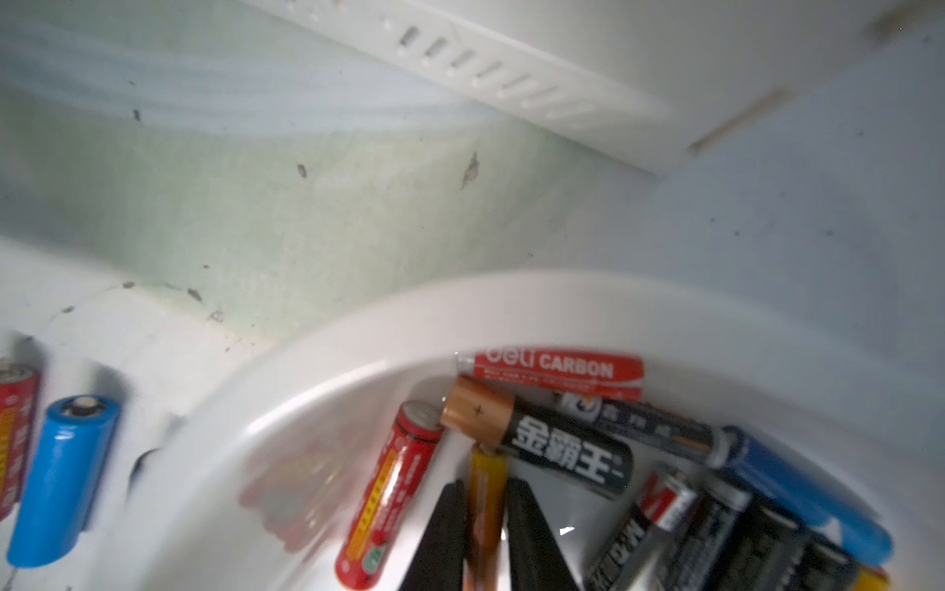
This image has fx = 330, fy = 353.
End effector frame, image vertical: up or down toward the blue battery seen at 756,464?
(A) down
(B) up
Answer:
(B)
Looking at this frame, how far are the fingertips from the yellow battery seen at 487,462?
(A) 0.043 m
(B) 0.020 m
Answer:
(B)
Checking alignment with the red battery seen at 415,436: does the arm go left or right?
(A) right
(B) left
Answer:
(B)
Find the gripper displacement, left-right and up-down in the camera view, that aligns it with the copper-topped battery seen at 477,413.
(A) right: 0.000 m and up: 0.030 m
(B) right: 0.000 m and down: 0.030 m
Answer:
(A)
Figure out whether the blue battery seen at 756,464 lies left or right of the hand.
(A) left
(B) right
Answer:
(B)
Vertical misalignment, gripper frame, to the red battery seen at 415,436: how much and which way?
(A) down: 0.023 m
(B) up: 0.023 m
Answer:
(B)
